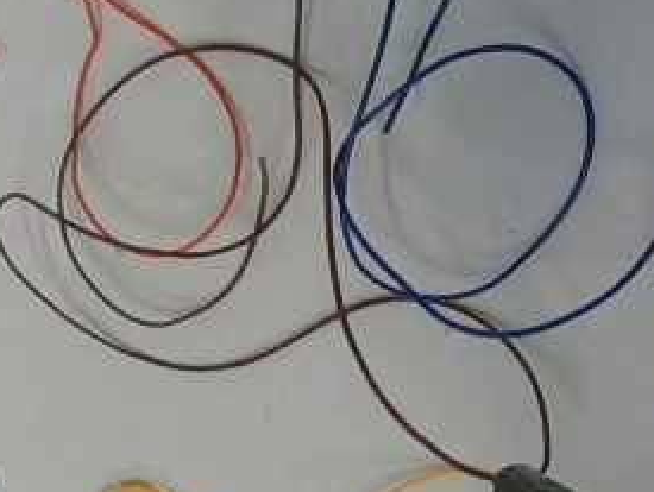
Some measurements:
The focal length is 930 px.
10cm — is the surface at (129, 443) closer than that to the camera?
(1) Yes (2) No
(2) No
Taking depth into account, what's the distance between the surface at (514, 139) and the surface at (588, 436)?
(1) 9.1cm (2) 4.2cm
(1) 9.1cm
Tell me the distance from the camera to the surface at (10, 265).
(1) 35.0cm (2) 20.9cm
(1) 35.0cm
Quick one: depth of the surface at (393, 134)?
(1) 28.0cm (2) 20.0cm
(1) 28.0cm
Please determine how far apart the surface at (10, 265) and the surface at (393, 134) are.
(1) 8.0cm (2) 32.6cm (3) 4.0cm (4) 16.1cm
(4) 16.1cm
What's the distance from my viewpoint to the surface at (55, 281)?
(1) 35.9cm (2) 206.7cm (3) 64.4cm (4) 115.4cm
(1) 35.9cm
